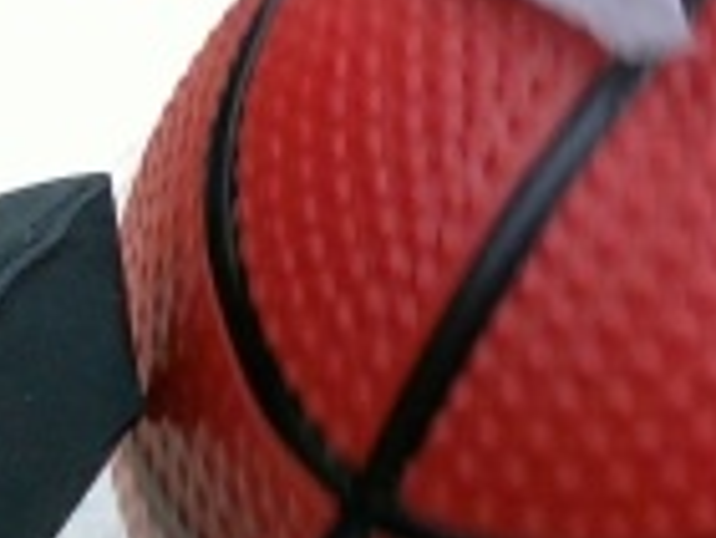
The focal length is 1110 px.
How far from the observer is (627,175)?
0.079 metres

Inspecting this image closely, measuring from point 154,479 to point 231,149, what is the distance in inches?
1.12

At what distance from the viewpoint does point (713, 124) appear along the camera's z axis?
76 millimetres

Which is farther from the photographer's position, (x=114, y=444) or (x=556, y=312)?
(x=114, y=444)

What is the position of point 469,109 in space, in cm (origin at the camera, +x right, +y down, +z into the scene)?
(0.8, -1.2, 8.2)

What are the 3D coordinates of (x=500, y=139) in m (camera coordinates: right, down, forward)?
(0.011, -0.010, 0.083)

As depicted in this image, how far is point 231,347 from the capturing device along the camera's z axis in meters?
0.084

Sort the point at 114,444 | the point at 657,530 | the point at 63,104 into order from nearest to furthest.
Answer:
the point at 657,530
the point at 114,444
the point at 63,104

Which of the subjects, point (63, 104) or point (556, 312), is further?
point (63, 104)

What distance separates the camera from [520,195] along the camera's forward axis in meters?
0.081

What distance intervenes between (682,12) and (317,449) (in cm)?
4.1

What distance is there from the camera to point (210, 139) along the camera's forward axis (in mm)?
89

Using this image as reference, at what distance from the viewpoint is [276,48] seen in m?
0.086

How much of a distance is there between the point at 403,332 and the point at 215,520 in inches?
0.81

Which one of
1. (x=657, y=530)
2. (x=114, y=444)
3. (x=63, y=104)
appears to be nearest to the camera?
(x=657, y=530)

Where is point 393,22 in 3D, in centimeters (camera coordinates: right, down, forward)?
(0.3, -1.8, 8.3)

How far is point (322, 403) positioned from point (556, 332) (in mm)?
18

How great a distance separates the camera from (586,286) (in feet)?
0.235

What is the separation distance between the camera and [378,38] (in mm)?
82

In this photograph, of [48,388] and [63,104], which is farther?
[63,104]

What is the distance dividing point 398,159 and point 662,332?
0.089 feet

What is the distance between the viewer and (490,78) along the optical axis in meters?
0.080
